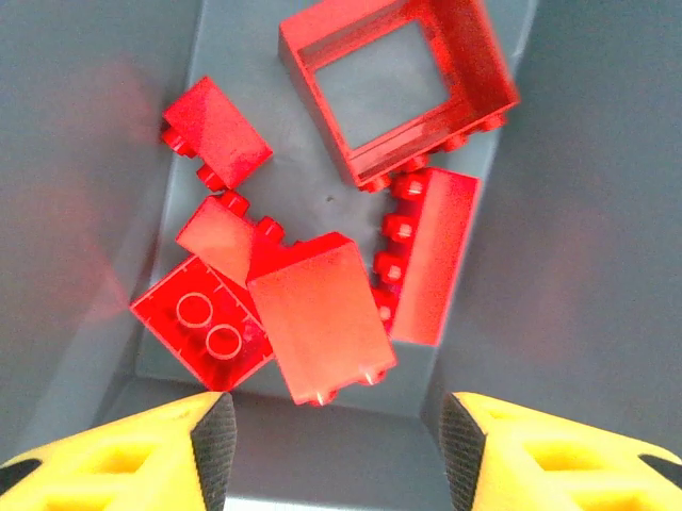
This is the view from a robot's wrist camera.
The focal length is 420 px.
Of the two, the grey-blue bin at (x=96, y=214) and the surface at (x=145, y=126), the farther is the surface at (x=145, y=126).
Of the two, the surface at (x=586, y=27) and the surface at (x=37, y=100), the farther is the surface at (x=586, y=27).
Of the two, the surface at (x=269, y=390) and the surface at (x=106, y=259), the farther is the surface at (x=269, y=390).
Of the two, the surface at (x=674, y=360) and the surface at (x=492, y=265), the farther is the surface at (x=492, y=265).
